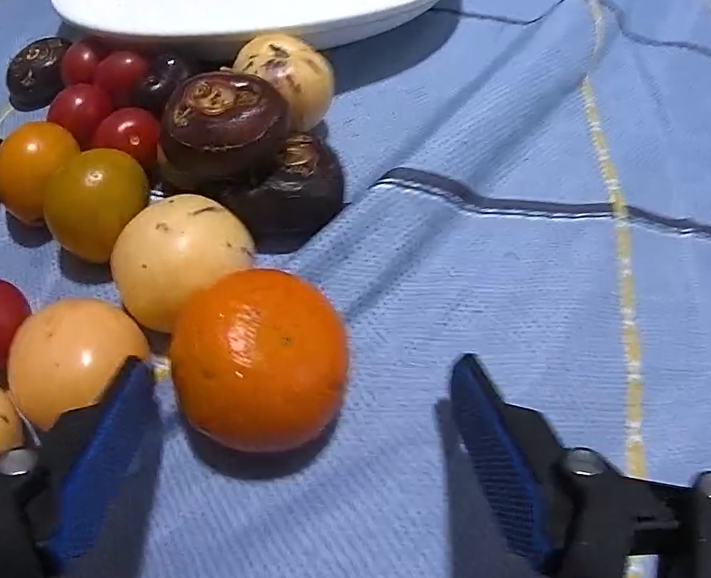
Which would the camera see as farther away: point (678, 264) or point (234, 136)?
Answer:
point (678, 264)
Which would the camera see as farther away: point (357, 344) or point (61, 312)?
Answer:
point (357, 344)
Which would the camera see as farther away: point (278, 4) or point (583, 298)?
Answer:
point (278, 4)
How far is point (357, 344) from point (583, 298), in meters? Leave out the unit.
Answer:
0.079
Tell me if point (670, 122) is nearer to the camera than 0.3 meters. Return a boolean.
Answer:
true
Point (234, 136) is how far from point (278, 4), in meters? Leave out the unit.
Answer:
0.155
